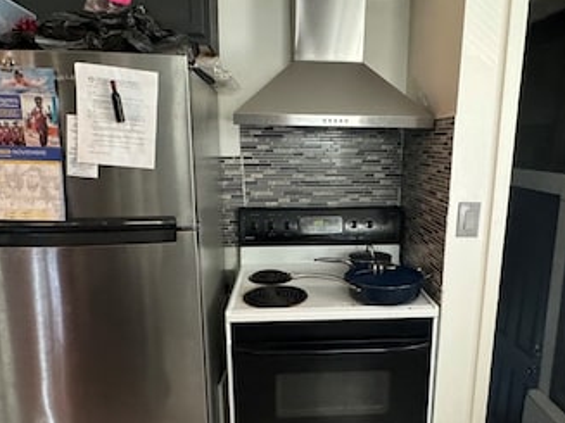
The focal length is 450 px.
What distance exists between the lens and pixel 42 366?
152 cm

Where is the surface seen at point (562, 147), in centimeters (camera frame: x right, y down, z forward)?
(159, -36, 246)

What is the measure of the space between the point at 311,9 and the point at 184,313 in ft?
4.42

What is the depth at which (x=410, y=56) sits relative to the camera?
6.81 feet

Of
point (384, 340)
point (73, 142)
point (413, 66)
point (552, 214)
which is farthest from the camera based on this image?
point (552, 214)

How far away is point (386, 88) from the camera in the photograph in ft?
6.14

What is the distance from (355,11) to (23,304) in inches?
65.8

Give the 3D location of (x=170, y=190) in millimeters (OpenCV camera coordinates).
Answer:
(-340, -60, 1432)

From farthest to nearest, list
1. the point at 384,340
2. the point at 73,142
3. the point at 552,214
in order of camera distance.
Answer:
1. the point at 552,214
2. the point at 384,340
3. the point at 73,142

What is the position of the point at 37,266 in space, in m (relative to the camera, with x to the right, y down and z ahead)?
(-0.75, 0.18, 1.46)

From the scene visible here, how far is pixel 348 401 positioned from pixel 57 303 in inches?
42.6

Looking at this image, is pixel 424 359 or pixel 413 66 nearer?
pixel 424 359

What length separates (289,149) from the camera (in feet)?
7.15

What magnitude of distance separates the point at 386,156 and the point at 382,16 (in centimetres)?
63

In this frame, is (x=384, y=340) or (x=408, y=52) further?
(x=408, y=52)

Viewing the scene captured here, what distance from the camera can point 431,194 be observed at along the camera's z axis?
1799 mm

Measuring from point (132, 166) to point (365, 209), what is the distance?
1167 millimetres

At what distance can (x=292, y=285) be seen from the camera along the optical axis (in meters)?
1.94

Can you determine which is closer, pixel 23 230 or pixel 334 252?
pixel 23 230

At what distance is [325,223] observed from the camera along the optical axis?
86.3 inches

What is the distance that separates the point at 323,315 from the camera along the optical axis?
1.63 m

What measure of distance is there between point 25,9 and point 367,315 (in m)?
1.70

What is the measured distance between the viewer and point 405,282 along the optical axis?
1.72m
